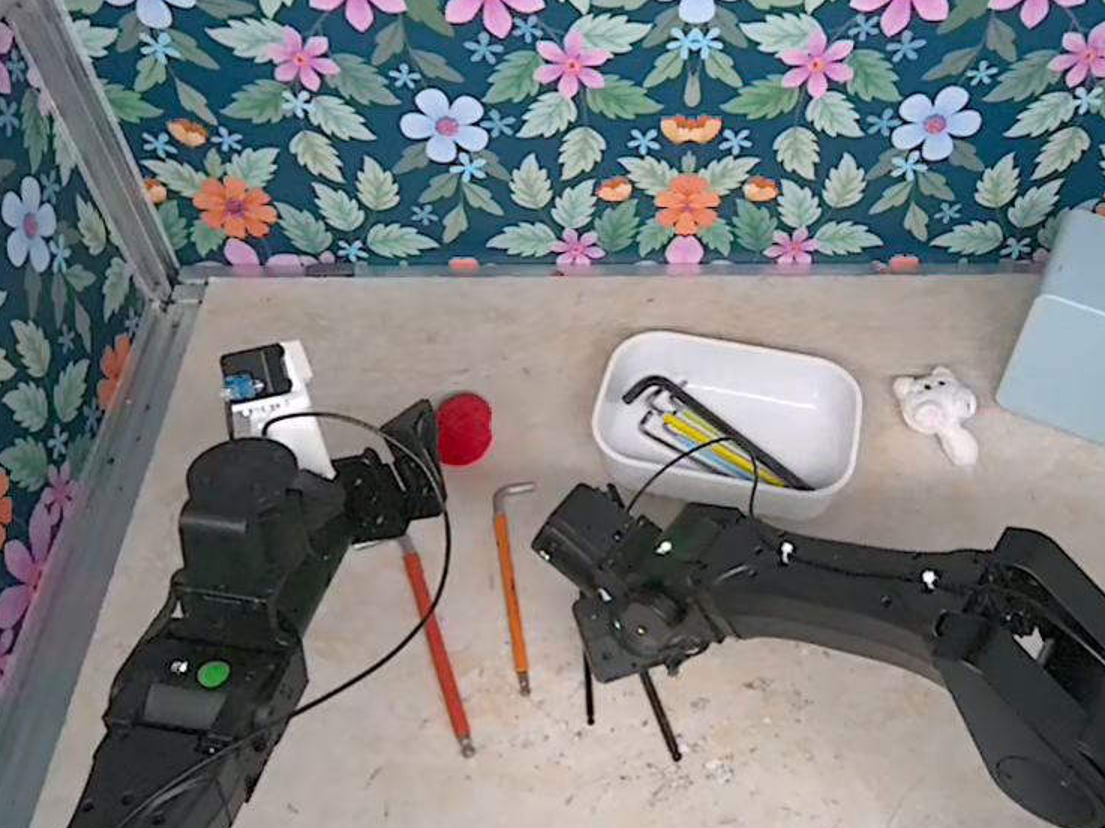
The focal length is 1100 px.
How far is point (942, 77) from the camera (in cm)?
107.9
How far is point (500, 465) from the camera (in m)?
1.075
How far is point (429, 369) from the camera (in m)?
1.150
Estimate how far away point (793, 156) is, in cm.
115.5
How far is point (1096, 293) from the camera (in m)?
0.991
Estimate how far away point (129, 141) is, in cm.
113.4
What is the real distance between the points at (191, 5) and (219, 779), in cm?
75.1
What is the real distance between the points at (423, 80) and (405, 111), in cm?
4.6
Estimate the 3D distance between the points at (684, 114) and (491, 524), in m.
0.453
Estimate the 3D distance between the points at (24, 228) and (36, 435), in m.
0.195
